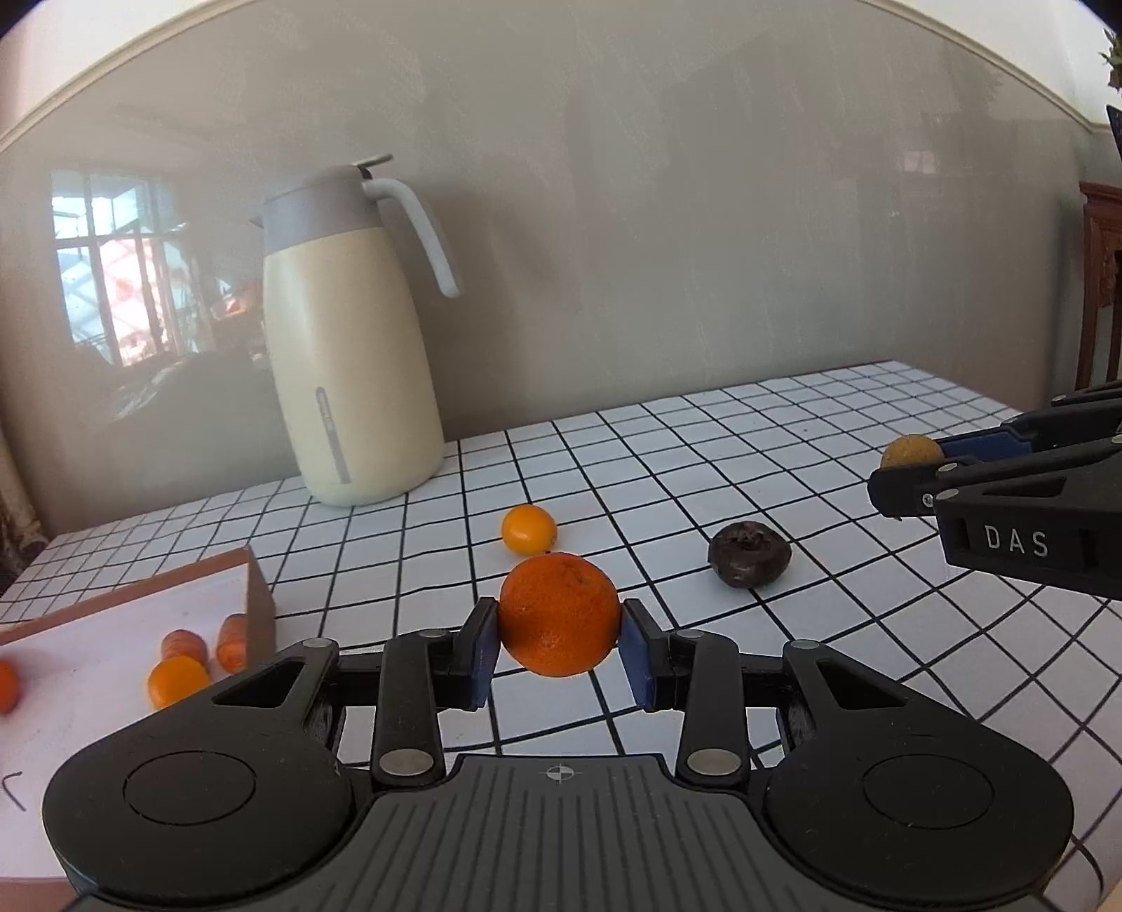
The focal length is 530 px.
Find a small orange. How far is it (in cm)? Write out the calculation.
Pixel: (527, 527)
Edge pixels: (501, 531), (557, 531)
Apparent size = 557 − 501 = 56 px
Actual size ≈ 3.4 cm
Depth = focal length × actual size / apparent size = 530 × 3.4 / 56 = 32.2 cm
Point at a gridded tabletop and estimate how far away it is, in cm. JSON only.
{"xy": [844, 626], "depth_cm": 22.6}
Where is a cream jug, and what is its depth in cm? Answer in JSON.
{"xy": [350, 350], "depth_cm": 36.4}
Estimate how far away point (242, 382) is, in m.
0.480
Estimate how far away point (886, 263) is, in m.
0.569
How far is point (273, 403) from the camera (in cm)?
49.7
